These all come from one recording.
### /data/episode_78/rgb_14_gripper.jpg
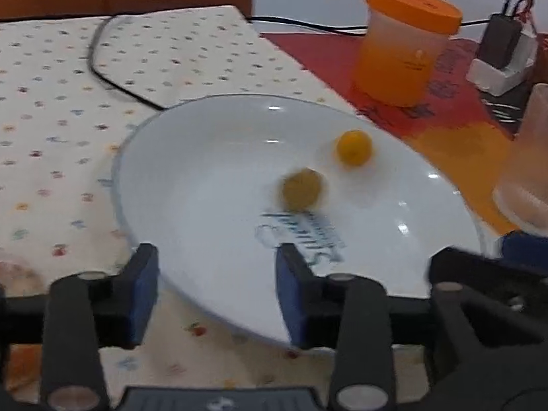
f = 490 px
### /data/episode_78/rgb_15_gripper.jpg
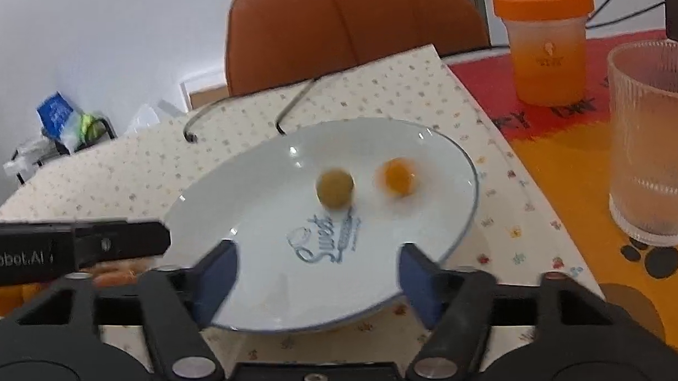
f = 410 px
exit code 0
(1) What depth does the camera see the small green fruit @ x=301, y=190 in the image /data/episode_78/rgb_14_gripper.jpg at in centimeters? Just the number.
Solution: 28.8
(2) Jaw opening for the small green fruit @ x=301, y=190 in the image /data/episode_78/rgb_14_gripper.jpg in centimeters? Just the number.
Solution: 2.8
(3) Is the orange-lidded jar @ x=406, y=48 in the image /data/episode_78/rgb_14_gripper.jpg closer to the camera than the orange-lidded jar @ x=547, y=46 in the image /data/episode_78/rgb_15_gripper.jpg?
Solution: no
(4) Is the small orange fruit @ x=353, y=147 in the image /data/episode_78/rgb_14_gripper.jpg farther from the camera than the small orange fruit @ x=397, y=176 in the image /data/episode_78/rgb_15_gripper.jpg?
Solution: yes
